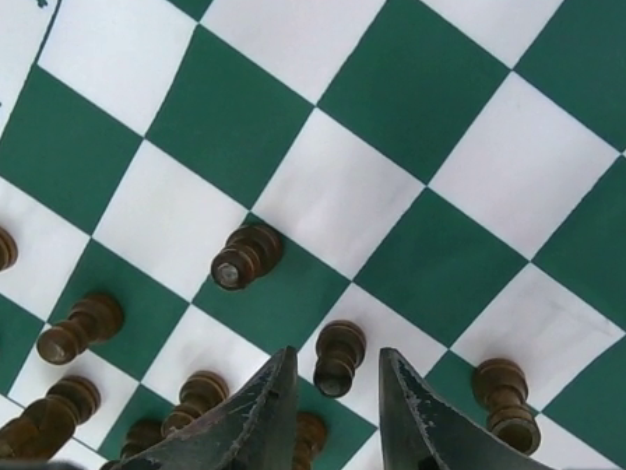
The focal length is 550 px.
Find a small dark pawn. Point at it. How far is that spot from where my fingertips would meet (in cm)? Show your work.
Where the fingertips would meet: at (338, 360), depth: about 14.9 cm
Small dark pawn: at (95, 319), depth: about 16.9 cm
Ahead = object depth - fingertip depth = 16.9 - 14.9 = 2.0 cm
Right of the fingertips: about -7.6 cm
Down from the fingertips: about -1.0 cm
Distance = sqrt(ahead^2 + right^2 + down^2) = sqrt(2.0^2 + (-7.6)^2 + (-1.0)^2) = 7.9 cm
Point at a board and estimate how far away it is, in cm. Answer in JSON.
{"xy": [517, 154], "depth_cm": 14.9}
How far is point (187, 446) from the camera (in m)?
0.081
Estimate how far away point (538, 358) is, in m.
0.169
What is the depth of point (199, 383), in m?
0.178
